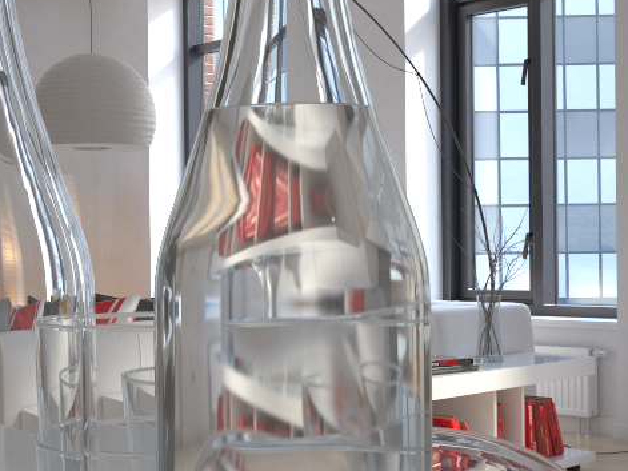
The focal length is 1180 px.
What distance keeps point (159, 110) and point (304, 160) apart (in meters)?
8.43

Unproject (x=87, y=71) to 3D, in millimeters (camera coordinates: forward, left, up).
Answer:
(5164, 999, 724)

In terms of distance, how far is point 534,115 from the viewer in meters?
6.79

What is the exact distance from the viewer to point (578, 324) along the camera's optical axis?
20.7 ft

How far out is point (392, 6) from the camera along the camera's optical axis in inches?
276

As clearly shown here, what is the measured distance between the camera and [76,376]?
28cm

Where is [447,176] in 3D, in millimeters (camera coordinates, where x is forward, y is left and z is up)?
(7178, -791, 349)

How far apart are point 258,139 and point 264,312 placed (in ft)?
0.13

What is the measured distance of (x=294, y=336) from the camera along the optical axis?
25cm

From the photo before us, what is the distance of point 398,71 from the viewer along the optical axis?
23.0 ft

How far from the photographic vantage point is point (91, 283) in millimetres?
291

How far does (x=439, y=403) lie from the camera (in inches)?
198

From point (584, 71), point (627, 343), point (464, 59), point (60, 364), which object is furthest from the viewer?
point (464, 59)

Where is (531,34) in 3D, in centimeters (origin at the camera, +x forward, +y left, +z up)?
(681, -121, 113)

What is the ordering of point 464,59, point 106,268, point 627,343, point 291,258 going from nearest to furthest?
point 291,258 → point 627,343 → point 464,59 → point 106,268

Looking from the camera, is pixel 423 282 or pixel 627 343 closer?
pixel 423 282

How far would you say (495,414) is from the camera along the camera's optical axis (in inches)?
191

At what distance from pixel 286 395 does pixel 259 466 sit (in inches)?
0.6

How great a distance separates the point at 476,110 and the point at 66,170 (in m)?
3.34

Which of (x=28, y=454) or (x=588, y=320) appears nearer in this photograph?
(x=28, y=454)

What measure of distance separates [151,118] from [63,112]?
42 centimetres

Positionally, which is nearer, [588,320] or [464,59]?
[588,320]

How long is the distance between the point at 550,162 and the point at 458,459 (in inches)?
237
